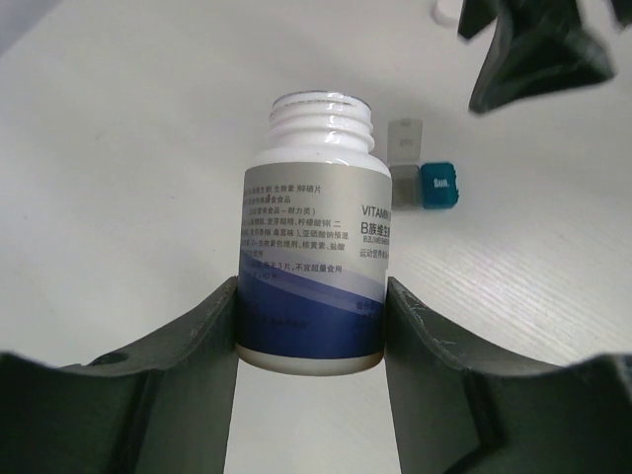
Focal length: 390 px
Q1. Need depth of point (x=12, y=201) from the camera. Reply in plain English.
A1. Around 38.0 cm.

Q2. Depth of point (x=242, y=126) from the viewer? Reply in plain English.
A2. The depth is 38.4 cm.

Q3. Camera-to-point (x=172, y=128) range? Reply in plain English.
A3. Estimated at 39.0 cm.

